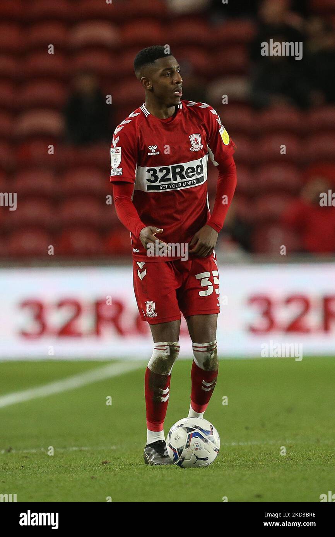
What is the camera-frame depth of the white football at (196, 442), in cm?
444.9
